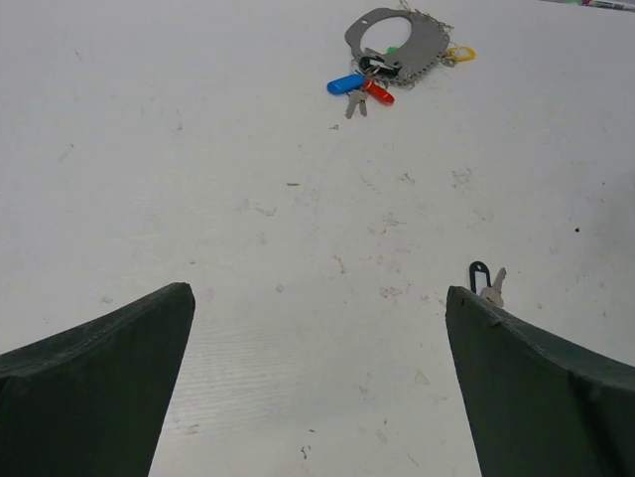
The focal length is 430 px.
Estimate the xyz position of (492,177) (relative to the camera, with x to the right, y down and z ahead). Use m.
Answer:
(0.202, -0.070, 0.487)

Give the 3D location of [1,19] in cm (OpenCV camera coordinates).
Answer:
(-31.9, -22.1, 44.4)

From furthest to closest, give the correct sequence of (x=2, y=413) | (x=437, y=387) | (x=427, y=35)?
1. (x=427, y=35)
2. (x=437, y=387)
3. (x=2, y=413)

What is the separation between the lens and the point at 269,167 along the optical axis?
0.43m

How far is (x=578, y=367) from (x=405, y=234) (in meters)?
0.35

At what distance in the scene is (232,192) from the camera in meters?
0.41

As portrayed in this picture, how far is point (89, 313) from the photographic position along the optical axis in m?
0.33

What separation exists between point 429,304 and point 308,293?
114 millimetres

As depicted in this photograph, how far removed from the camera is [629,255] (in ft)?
1.56

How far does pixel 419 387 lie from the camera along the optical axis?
1.170 feet

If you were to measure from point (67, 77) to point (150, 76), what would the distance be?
7.6 cm

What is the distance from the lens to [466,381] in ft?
0.40

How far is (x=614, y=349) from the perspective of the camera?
0.41m

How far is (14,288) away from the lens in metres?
0.33

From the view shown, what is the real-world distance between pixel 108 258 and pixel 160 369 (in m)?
0.26

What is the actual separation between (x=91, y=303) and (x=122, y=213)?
0.08m

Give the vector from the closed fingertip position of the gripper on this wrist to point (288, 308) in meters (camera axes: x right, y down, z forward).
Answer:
(-0.025, 0.041, 0.216)

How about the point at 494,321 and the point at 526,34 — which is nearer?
the point at 494,321

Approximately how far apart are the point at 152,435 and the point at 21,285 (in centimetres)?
27.9

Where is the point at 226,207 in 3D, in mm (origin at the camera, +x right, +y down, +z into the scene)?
(-83, -28, 398)

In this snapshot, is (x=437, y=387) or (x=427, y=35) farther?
(x=427, y=35)

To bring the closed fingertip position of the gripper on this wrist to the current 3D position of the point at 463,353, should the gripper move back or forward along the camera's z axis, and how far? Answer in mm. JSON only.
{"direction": "back", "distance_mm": 23}

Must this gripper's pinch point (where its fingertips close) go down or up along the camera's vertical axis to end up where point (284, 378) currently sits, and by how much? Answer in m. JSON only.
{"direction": "down", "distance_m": 0.091}

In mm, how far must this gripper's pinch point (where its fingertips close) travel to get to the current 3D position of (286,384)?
212

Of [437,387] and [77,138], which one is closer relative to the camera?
[437,387]

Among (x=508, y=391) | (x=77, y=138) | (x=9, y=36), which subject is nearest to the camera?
(x=508, y=391)

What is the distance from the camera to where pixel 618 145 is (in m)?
0.56
